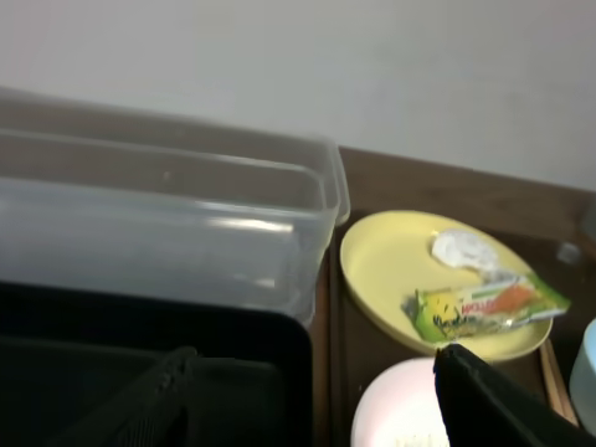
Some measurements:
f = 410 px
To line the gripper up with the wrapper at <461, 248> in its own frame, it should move 0.138 m to the right and 0.119 m down.
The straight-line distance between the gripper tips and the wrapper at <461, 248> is 0.323 m.
